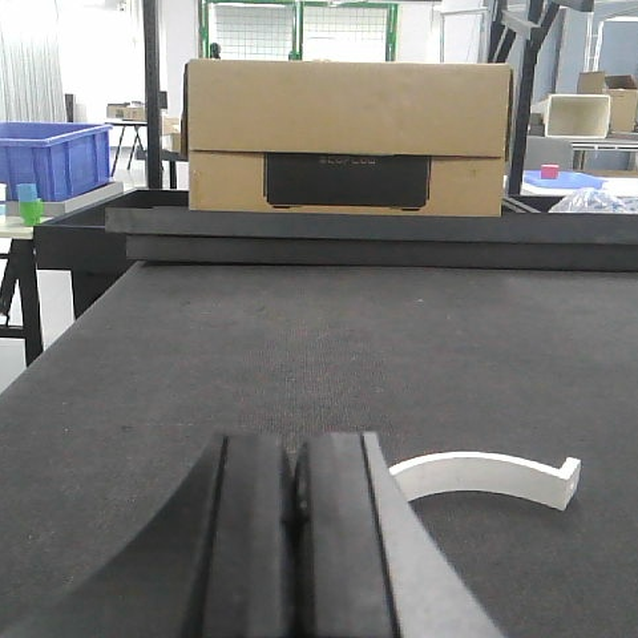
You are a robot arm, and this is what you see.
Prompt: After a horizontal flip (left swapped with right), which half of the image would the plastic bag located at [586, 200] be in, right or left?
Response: Left.

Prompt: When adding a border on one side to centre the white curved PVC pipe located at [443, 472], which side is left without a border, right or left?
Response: Left.

